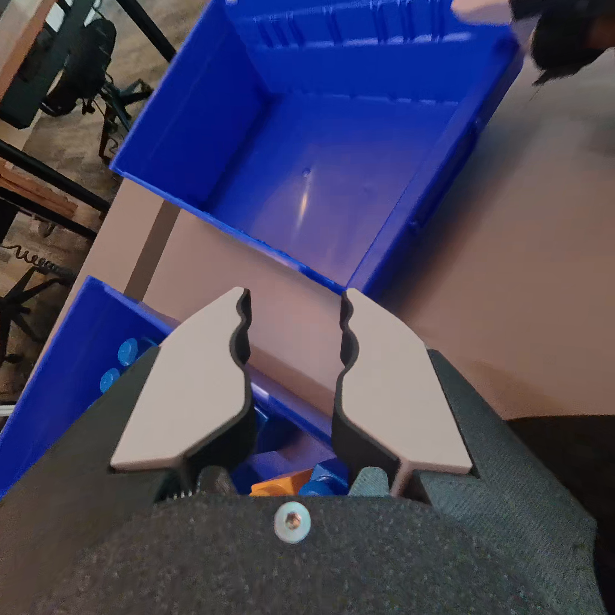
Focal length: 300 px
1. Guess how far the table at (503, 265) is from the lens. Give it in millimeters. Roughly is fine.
215mm, roughly.
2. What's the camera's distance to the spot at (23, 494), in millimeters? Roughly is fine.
It's 53mm away.
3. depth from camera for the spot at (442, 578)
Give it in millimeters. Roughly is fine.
I'd estimate 43mm.
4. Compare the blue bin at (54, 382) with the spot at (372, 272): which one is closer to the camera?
The spot at (372, 272) is closest.
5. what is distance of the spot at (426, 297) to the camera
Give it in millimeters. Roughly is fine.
Looks like 231mm.
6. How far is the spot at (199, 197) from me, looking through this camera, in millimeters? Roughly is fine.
Around 381mm.
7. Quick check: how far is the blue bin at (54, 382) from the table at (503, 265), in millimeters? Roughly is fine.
Somewhere around 379mm.
